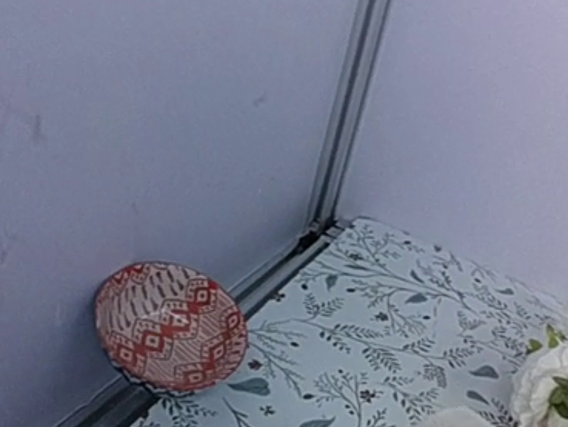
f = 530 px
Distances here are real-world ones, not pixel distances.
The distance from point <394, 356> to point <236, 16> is 32.7 cm.
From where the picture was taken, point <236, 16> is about 39.5 cm away.
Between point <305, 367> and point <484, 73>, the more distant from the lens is point <484, 73>.
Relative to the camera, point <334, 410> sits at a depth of 39.3 cm.
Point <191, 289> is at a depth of 42.6 cm.
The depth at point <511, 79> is 55.1 cm.
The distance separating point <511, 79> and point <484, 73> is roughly 3.4 cm.
